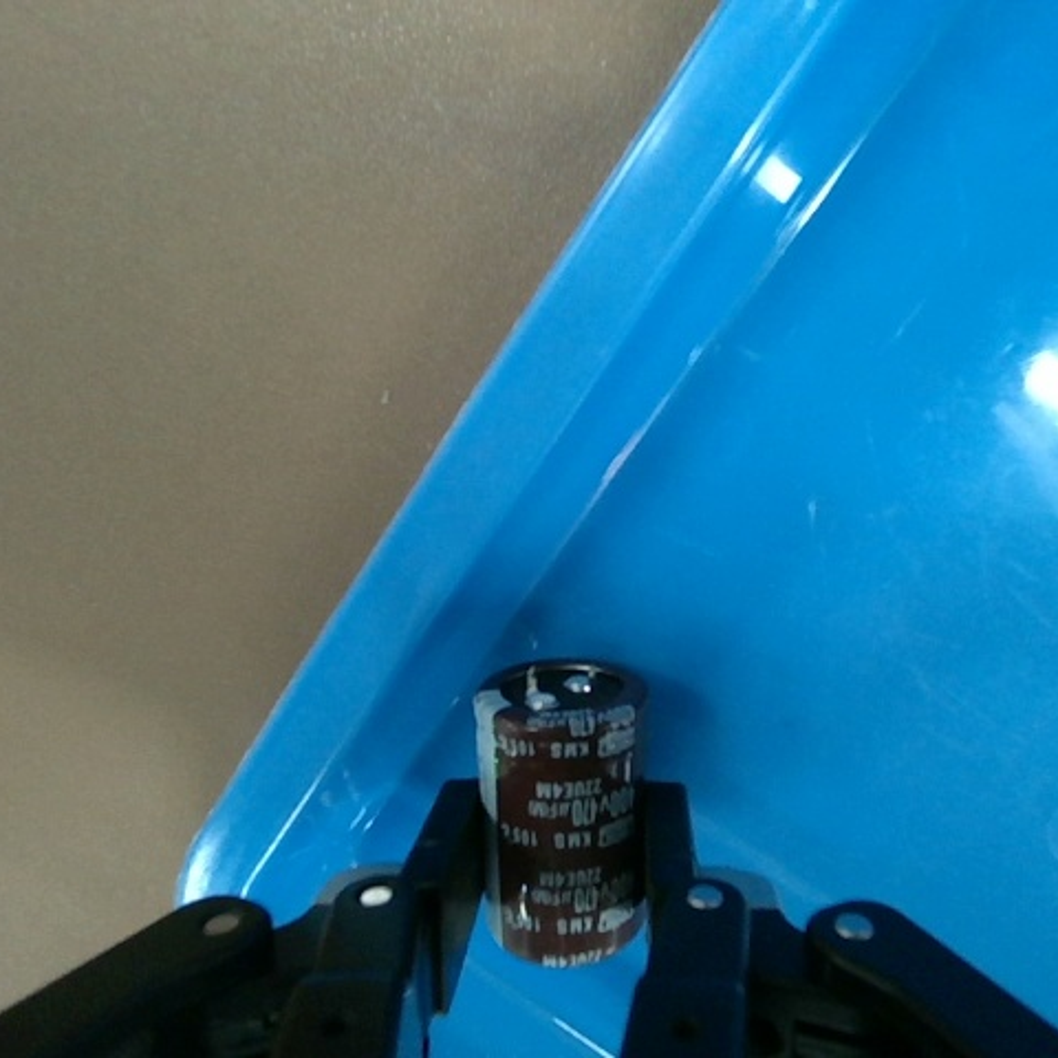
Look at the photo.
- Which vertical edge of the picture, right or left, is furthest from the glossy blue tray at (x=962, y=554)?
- Left.
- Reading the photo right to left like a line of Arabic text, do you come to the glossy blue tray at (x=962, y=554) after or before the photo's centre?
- Before.
